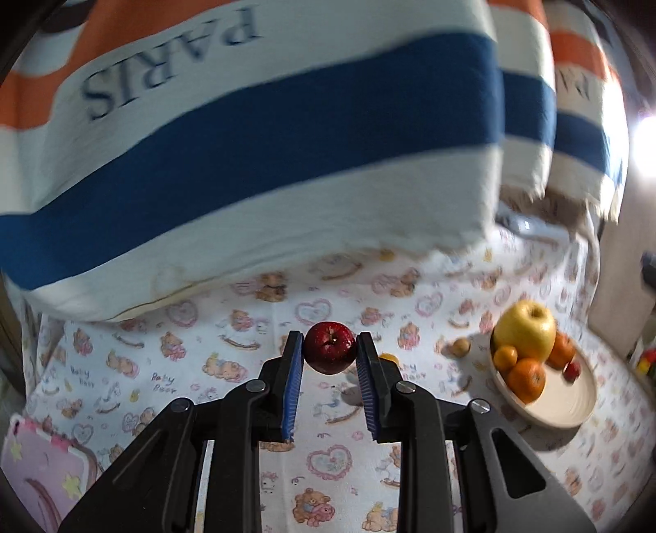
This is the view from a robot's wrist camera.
Query: Estimate the real-world distance between pixel (315, 249) and pixel (274, 345). Report lengths in millimetres.
Result: The straight-line distance between pixel (315, 249) and pixel (274, 345) is 144 mm.
Query: Verify: pixel (396, 341) has smaller depth from the camera than pixel (219, 197).
Result: No.
Query: How far into the scene is pixel (274, 345), counting from the camera, in millimetres?
Result: The distance between the lens and pixel (274, 345) is 247 mm.
Query: Can you tell me whether pixel (315, 249) or pixel (211, 423) is closer to the camera?
Result: When pixel (315, 249) and pixel (211, 423) are compared by distance to the camera, the closer is pixel (211, 423).
Query: Between pixel (219, 197) and pixel (297, 112), how far is it, in millimetres?
Result: The distance of pixel (297, 112) from pixel (219, 197) is about 63 mm.
Query: From the camera, how far is pixel (510, 141), in millimetres?
Result: The camera sees pixel (510, 141) at a depth of 148 mm.
